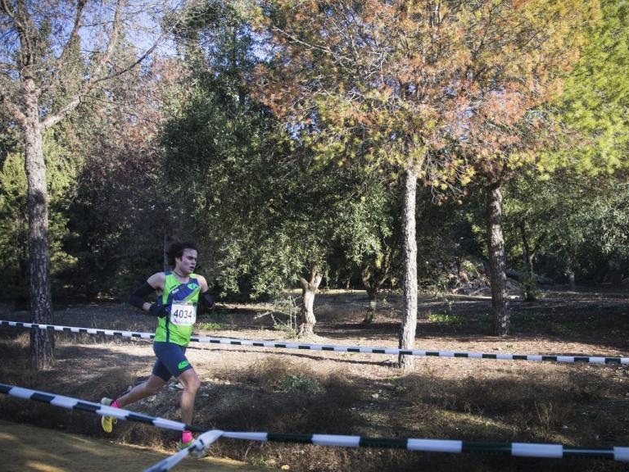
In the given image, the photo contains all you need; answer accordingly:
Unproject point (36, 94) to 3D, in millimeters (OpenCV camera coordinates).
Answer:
(-5936, -3028, 12033)

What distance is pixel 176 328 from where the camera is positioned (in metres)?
5.93

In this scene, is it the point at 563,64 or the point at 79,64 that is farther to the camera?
the point at 79,64

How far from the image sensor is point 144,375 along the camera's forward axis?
32.3 ft

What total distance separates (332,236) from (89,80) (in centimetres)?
736

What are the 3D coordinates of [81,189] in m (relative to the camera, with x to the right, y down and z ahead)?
(-13.68, -2.73, 32.92)

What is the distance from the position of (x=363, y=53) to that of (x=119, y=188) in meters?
23.3

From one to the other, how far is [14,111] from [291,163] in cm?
584

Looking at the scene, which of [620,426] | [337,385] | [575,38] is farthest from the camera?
[575,38]

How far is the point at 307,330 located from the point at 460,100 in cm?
1037

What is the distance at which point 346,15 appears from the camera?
1077 cm

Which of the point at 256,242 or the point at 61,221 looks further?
the point at 61,221

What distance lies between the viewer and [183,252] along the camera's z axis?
6045 mm

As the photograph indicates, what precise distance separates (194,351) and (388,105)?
7648 mm

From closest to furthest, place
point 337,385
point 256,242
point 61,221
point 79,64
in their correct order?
point 337,385, point 79,64, point 256,242, point 61,221

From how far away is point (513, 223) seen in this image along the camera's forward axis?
85.6 feet

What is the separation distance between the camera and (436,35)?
9.74 meters

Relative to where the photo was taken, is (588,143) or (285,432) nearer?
(285,432)

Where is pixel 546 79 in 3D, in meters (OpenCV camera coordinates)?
(4.68, -3.15, 10.60)

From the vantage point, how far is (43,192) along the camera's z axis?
39.1 feet

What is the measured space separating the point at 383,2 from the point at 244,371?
7.29 metres

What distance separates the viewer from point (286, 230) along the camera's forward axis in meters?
15.5

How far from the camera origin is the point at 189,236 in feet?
75.2
